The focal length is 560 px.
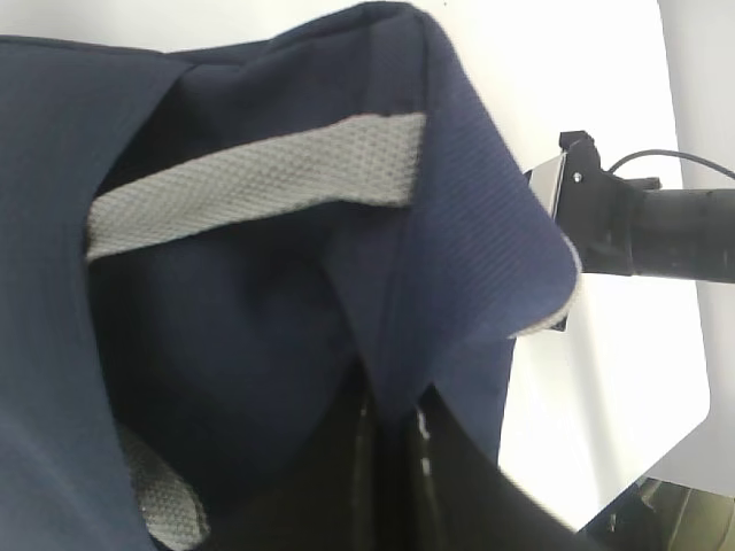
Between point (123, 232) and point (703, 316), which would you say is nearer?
point (123, 232)

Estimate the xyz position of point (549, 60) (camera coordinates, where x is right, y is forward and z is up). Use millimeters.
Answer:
(175, 548, 189)

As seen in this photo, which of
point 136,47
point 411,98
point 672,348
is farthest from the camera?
point 672,348

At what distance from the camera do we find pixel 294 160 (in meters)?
0.096

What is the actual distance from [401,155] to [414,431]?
0.044 m

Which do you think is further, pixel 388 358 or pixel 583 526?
pixel 583 526

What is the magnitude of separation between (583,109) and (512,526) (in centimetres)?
58.7

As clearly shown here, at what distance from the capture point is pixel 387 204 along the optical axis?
0.097m

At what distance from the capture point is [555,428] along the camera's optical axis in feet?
1.754

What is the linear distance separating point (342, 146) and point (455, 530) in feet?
0.195

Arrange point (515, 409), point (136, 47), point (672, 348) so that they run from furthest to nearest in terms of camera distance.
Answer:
point (672, 348) > point (515, 409) > point (136, 47)

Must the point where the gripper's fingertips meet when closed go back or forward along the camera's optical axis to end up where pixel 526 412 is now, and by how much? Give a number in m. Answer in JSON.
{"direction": "forward", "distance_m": 0.388}

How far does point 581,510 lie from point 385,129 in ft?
1.888

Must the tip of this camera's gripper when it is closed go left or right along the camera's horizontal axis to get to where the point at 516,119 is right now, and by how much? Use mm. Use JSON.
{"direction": "right", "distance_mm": 131}

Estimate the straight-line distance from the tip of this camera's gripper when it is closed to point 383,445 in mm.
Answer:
28

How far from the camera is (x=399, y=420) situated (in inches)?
3.65

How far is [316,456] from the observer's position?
81 millimetres

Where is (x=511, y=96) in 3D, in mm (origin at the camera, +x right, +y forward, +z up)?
(129, 509, 143)

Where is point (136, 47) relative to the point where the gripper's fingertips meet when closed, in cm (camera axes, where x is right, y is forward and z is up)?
(-12.7, 18.6, 14.8)

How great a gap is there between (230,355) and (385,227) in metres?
0.045

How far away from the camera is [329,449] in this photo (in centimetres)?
8.3

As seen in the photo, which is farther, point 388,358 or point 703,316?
point 703,316

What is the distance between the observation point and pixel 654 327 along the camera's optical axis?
2.175 feet

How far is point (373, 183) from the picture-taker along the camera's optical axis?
0.309 feet

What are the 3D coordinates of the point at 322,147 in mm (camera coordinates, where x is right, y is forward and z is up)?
(-8, 95, 18)

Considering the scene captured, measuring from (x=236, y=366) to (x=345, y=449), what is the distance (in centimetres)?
4.3

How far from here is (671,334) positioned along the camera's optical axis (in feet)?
2.264
